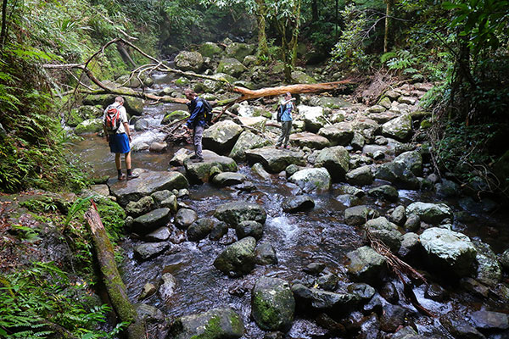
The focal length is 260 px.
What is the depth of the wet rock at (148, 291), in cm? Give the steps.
Edges: (138, 299), (156, 287)
Physical size ≈ 30.0 cm
Size in the image = sqrt((156 - 138)^2 + (299 - 287)^2) = 22 px
Distance from the camera = focal length * physical size / size in the image = 260 * 30.0 / 22 = 354.5 cm
